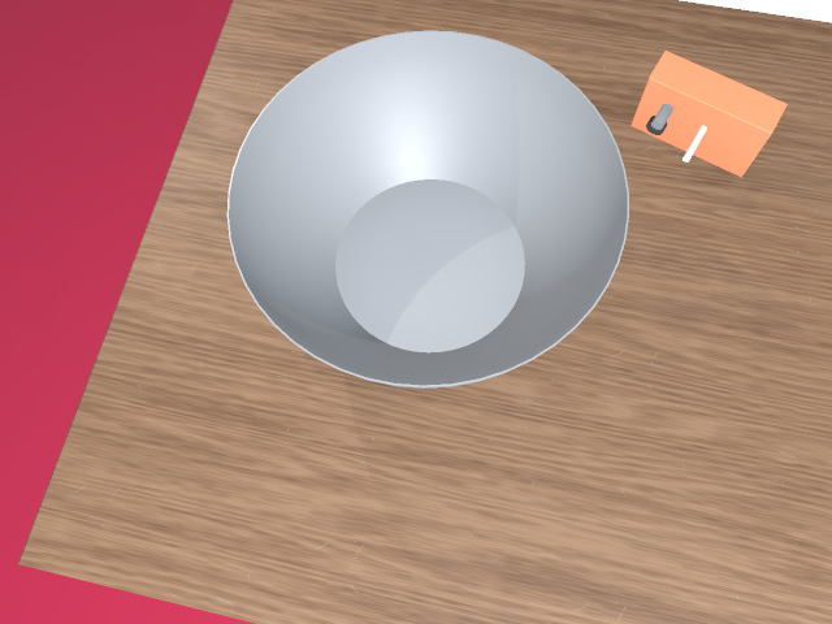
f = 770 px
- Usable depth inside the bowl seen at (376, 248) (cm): 10.8 cm
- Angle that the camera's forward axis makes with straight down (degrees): 21°
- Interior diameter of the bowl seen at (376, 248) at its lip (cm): 25.2 cm
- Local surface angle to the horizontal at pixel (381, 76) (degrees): 68°
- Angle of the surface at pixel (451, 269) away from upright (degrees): 90°
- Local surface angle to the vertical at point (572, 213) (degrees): 28°
